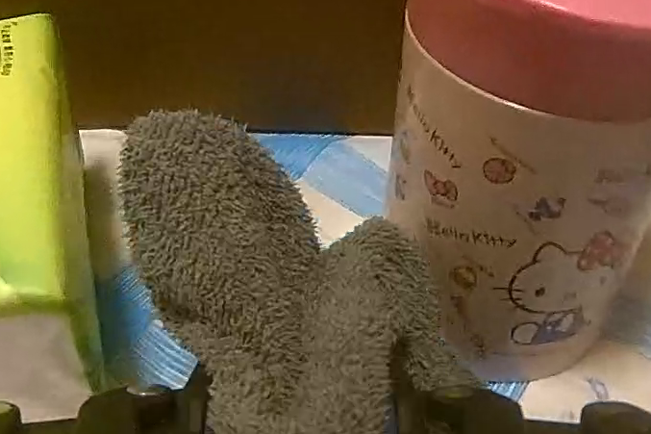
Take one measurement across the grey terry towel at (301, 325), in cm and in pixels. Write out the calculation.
True size: about 4.9 cm
Endpoints: (187, 347), (433, 300)
Apparent size = sqrt((433 - 187)^2 + (347 - 300)^2) = 250 px
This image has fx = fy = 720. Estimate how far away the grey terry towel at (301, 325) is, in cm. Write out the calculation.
Distance from the camera = focal length * true size / apparent size = 720 * 4.9 / 250 = 14.1 cm
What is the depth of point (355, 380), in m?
0.117
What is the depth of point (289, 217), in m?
0.149
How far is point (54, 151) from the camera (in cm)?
19.5
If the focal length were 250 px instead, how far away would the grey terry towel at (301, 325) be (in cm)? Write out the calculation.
Distance from the camera = focal length * true size / apparent size = 250 * 4.9 / 250 = 4.9 cm
